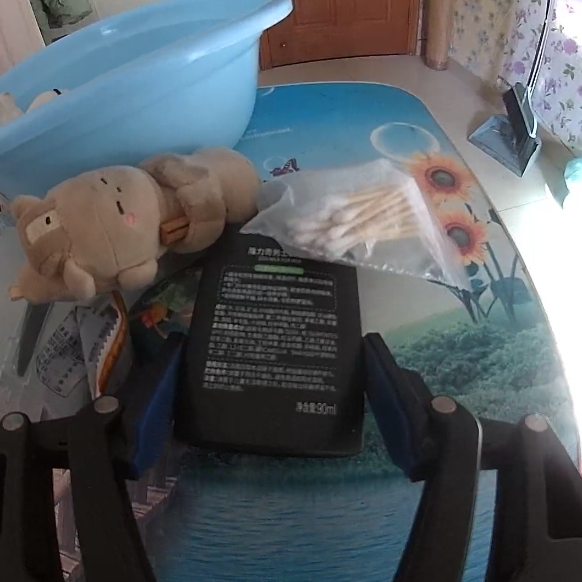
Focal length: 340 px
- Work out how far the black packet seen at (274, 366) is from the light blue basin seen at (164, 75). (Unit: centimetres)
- The black packet seen at (274, 366) and the light blue basin seen at (164, 75) sit about 10.3 centimeters from each other.
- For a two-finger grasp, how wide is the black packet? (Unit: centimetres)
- The estimated width of the black packet is 5.6 centimeters.
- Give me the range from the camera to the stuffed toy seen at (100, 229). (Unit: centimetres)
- The picture puts the stuffed toy seen at (100, 229) at a depth of 9.6 centimeters.
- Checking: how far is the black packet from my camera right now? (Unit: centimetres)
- The black packet is at a depth of 9.9 centimeters.
